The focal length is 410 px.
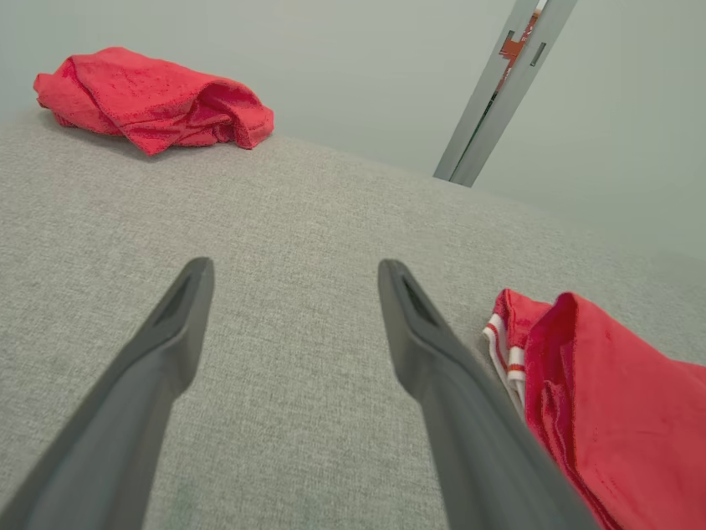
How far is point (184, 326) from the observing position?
7.8 centimetres

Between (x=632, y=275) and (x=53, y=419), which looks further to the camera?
(x=632, y=275)

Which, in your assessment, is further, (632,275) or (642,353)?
(632,275)

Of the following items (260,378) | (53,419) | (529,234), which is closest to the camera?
(53,419)

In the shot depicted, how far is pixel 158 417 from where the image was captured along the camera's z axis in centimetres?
6.9

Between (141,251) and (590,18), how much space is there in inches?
27.64

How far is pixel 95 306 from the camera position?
189mm

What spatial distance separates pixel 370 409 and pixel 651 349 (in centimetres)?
13.8

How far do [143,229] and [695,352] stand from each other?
0.39 m

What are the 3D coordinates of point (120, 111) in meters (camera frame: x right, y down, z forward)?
(-0.174, -0.116, 0.278)

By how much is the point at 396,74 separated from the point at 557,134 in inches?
11.23

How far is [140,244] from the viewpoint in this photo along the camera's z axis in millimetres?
228

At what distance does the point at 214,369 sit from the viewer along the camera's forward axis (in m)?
0.19

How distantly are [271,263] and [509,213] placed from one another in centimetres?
27.6

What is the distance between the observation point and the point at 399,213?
13.75 inches

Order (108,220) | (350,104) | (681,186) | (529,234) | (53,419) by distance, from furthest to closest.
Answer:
(681,186) → (350,104) → (529,234) → (108,220) → (53,419)

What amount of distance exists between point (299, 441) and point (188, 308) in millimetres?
117

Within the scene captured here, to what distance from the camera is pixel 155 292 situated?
0.21m

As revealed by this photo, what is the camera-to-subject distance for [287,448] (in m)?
0.17

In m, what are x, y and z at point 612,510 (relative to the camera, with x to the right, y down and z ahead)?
(0.100, 0.095, 0.176)

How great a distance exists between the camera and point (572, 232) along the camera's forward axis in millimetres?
441

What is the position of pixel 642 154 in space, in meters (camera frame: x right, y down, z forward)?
(0.474, -0.184, 0.740)

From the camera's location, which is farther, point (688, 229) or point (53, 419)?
point (688, 229)
